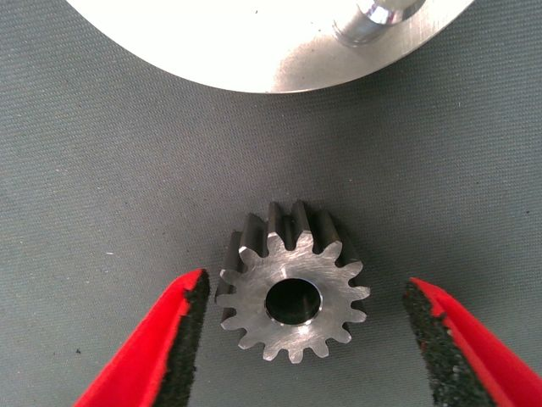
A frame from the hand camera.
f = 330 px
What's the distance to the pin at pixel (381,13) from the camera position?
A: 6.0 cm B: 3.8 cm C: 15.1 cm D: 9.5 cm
A
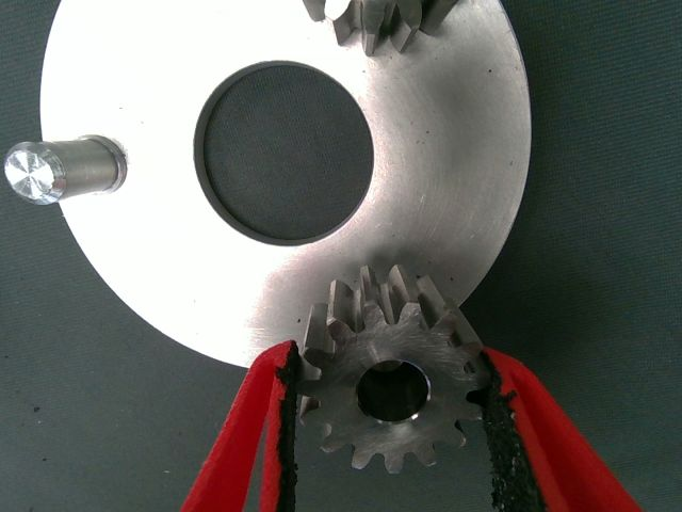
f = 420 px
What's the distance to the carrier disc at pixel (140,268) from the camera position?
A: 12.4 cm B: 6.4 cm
A
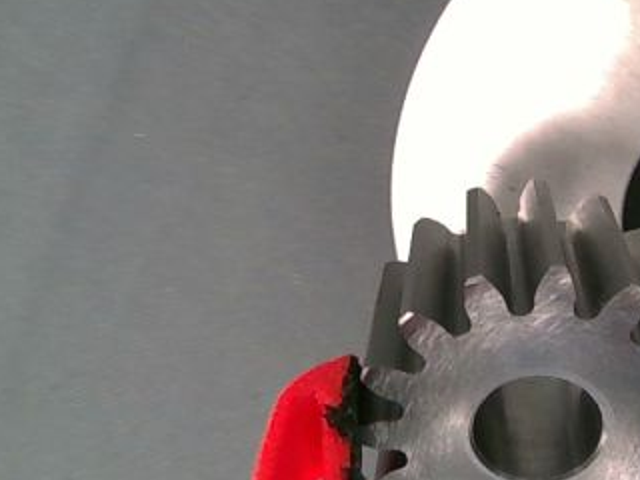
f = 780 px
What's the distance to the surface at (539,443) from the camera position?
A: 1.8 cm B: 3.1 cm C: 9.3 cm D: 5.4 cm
C
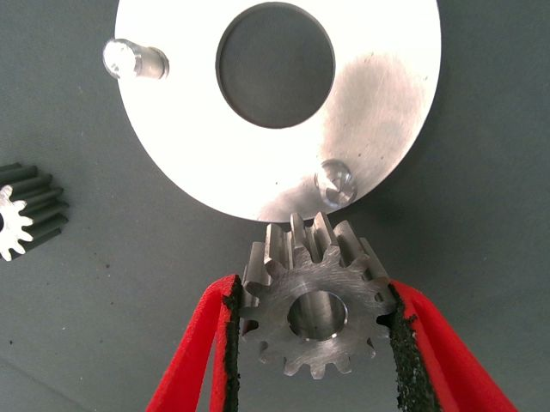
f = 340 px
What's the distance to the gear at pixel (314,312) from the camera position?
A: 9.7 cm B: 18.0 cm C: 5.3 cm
A
